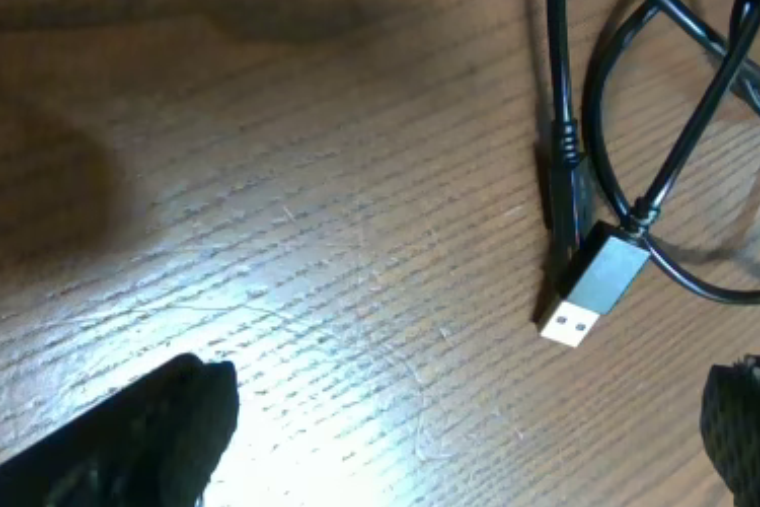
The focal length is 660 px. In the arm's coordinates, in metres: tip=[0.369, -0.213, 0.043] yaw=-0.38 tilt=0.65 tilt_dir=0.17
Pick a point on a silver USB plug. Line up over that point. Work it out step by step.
Silver USB plug: at (590, 293)
Where the gripper would land: (333, 291)
Offset right in the picture ~ 0.064 m
Offset up in the picture ~ -0.009 m
Picture right, in the arm's axes = (cos(yaw), sin(yaw)) = (cos(-0.38), sin(-0.38)) = (0.929, -0.371)
Picture up, in the arm's axes = (-sin(yaw), cos(yaw)) = (0.371, 0.929)
Move = offset right * picture right + offset up * picture up = 0.064 * (0.929, -0.371) + (-0.009) * (0.371, 0.929) = (0.056, -0.032) m
Target = tip + move = (0.369, -0.213) + (0.056, -0.032) = (0.425, -0.245) m
Distance to move = sqrt(0.056**2 + (-0.032)**2) = 0.064 m
Lined up to begin with (within 0.02 m)? 0.064 >= 0.02, so no
